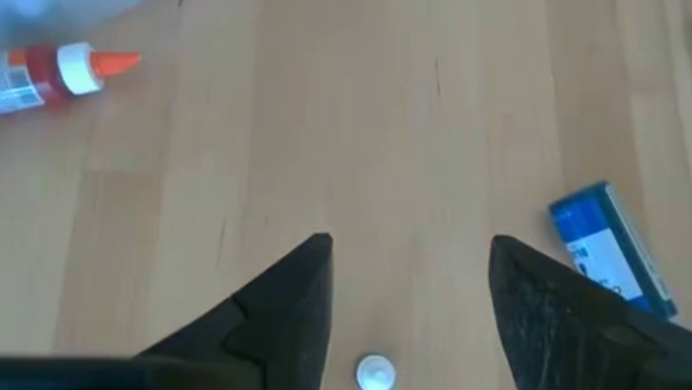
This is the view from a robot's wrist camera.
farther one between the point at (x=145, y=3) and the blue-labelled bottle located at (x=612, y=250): The point at (x=145, y=3)
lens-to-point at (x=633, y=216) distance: 0.293 m
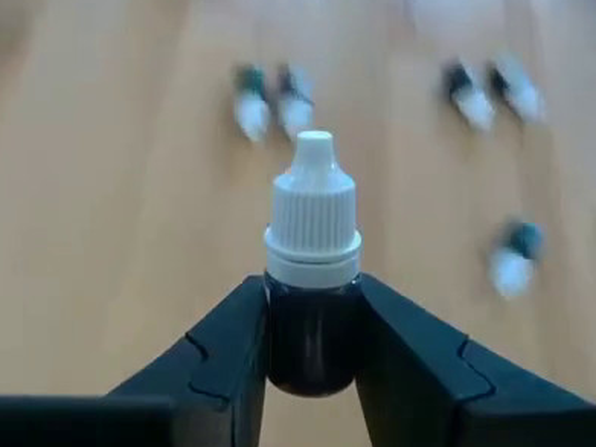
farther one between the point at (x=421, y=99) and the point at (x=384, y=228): The point at (x=421, y=99)
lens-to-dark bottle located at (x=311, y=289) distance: 0.091 m
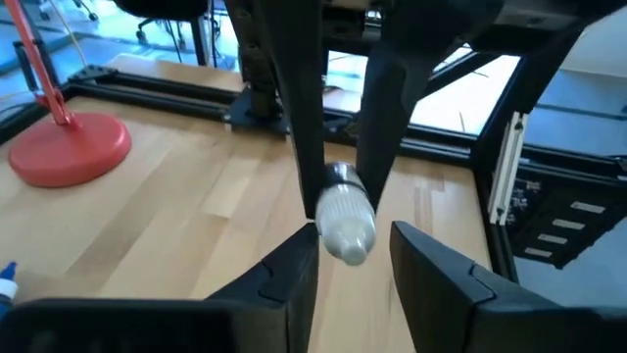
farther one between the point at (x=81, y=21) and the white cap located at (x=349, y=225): The point at (x=81, y=21)
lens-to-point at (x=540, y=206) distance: 0.512 m
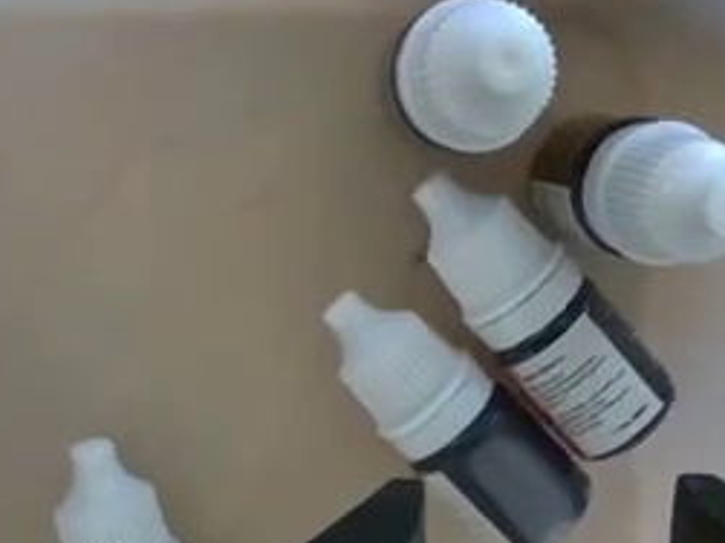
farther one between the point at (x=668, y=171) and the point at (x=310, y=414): The point at (x=310, y=414)
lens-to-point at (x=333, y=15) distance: 0.144 m
